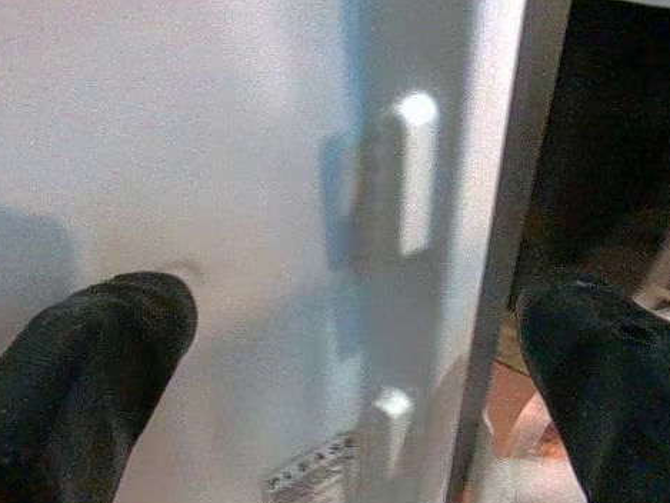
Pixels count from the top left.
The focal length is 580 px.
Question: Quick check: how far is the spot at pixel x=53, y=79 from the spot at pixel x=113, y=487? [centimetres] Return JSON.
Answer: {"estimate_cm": 6.0}

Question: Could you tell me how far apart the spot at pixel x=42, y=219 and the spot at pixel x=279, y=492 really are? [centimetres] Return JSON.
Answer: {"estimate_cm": 13.3}

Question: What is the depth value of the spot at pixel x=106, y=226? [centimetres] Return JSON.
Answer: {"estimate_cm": 10.0}

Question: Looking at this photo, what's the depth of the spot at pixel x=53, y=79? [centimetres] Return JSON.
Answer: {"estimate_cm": 8.7}

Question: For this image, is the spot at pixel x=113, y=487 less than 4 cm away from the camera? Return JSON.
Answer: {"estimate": false}

